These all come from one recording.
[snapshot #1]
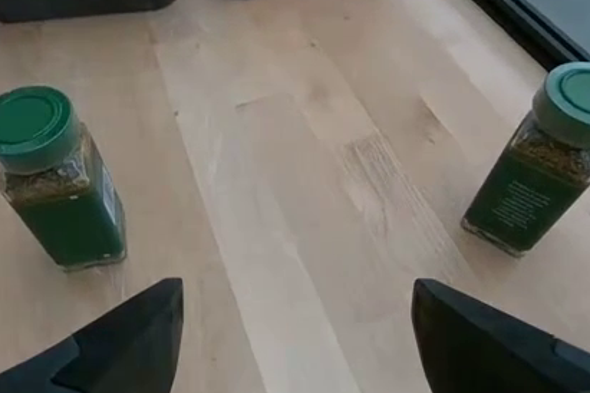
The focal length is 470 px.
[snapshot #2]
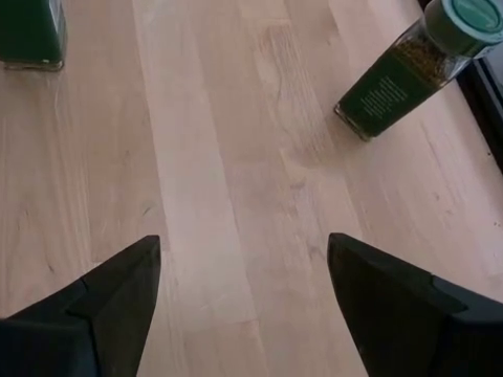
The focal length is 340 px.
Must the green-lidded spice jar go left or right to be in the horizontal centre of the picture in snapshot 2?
left
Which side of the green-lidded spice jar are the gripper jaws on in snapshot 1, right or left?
left
